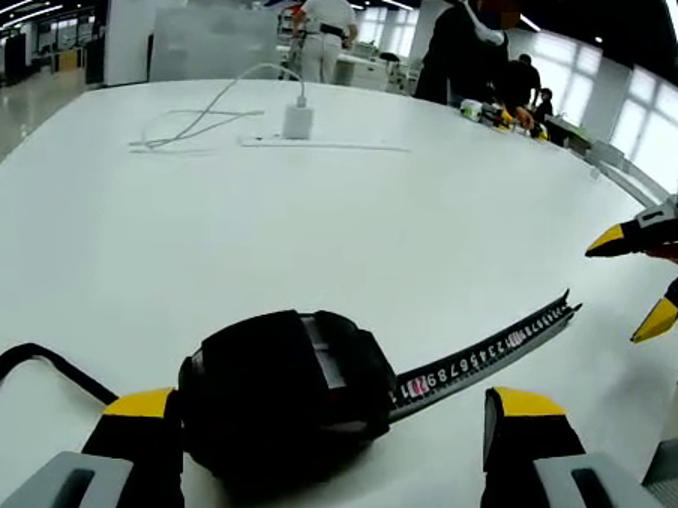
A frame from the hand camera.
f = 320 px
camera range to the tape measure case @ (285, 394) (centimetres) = 9
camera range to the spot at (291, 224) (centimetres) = 30
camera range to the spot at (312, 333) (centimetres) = 10
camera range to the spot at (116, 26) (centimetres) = 247
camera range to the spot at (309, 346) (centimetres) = 10
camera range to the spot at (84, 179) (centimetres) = 29
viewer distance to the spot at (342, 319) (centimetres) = 12
